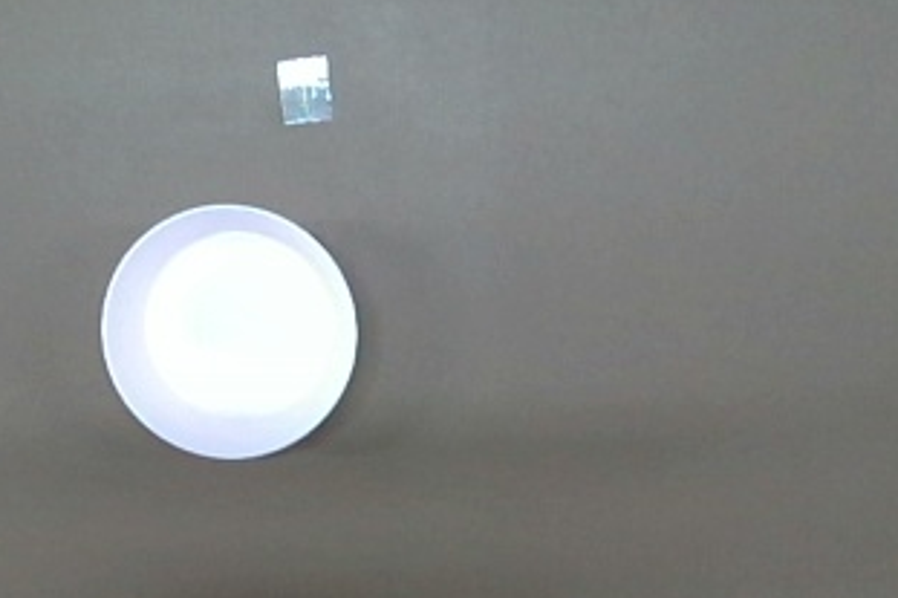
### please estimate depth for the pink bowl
About 56.7 centimeters

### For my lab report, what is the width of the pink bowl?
About 12.4 centimeters

